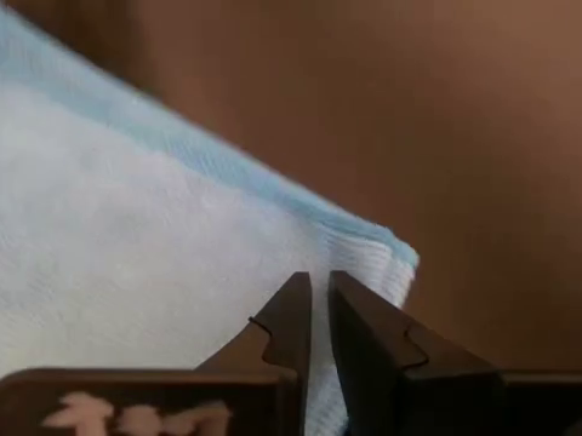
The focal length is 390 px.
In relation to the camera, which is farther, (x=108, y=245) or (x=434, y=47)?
(x=434, y=47)

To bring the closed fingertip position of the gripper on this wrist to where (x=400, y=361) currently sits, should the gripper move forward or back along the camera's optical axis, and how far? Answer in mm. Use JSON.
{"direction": "back", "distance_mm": 49}

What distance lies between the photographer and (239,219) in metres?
0.125

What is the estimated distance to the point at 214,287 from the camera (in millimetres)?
117

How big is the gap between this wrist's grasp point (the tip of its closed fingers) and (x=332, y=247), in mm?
18

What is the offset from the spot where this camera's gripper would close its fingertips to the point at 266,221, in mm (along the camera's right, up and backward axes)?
(-16, 18, -16)

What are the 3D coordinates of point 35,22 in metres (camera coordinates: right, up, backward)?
(-0.109, 0.083, -0.164)

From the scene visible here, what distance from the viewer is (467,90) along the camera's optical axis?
0.532 ft

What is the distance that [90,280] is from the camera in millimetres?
115

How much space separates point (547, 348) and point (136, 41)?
0.187 metres

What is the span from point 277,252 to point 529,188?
0.315 feet

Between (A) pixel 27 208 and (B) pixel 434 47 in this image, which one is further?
(B) pixel 434 47

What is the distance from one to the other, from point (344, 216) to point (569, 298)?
7.7cm

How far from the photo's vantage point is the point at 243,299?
116 mm

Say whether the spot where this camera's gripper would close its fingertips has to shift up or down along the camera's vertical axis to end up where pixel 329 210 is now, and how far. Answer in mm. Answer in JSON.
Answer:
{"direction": "up", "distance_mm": 22}

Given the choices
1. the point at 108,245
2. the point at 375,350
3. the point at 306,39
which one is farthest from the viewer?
the point at 306,39

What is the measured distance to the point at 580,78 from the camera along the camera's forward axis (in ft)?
0.553

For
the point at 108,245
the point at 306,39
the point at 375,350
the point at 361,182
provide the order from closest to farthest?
the point at 375,350, the point at 108,245, the point at 361,182, the point at 306,39

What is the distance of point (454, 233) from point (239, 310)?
0.077 m

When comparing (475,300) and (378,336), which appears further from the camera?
(475,300)

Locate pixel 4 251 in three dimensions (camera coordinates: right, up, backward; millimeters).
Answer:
(-87, -10, -116)

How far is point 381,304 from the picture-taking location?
8.2 cm

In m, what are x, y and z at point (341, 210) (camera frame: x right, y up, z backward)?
(0.016, 0.003, -0.127)

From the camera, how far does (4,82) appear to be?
0.442ft

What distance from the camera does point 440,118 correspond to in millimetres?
155

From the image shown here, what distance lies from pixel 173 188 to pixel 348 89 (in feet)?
0.265

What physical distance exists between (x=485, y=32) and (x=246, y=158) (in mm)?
128
